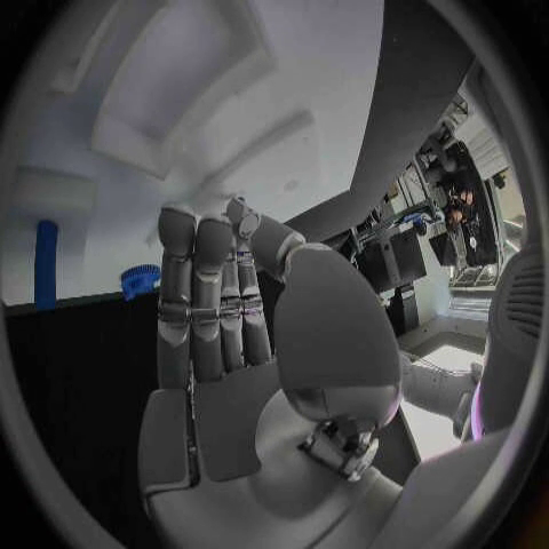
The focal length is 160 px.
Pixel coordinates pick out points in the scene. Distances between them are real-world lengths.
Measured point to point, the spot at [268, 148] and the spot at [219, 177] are 42 mm apart.
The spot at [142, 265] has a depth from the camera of 165 mm.
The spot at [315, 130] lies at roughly 93 mm from the camera.
